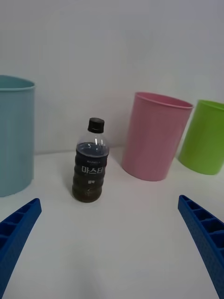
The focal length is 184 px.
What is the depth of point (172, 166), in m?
0.658
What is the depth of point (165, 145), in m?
0.483
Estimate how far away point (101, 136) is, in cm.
36.7
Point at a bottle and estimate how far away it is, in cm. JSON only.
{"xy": [91, 161], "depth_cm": 35.7}
